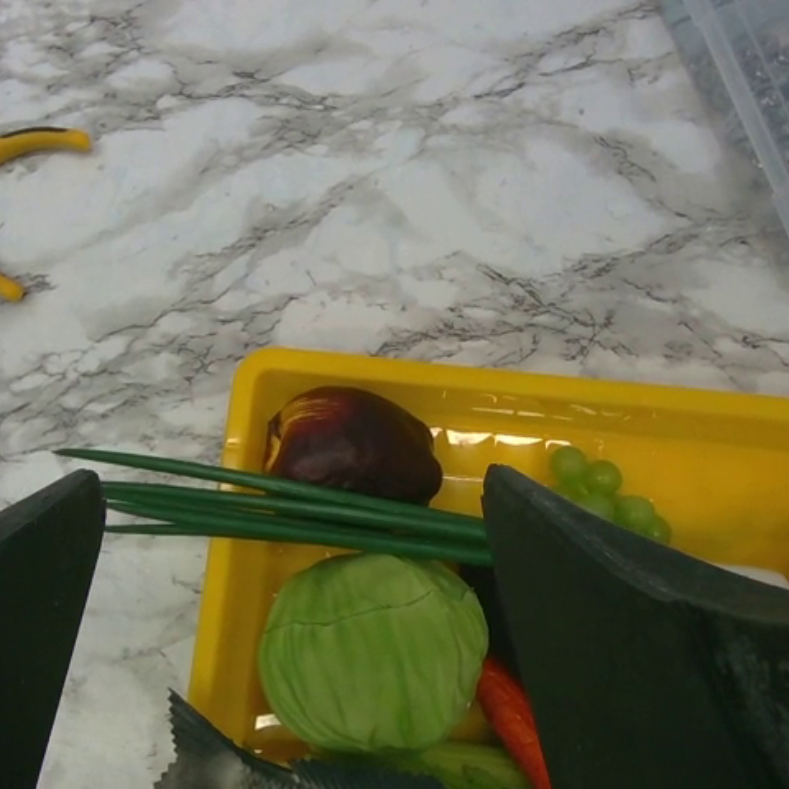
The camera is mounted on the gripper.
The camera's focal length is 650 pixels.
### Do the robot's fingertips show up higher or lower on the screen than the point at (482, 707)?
higher

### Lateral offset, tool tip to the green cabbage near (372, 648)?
1.1 inches to the right

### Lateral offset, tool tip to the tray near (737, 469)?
8.8 inches to the right

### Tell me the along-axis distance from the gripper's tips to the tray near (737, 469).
4.0 inches

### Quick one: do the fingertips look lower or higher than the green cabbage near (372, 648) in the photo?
higher

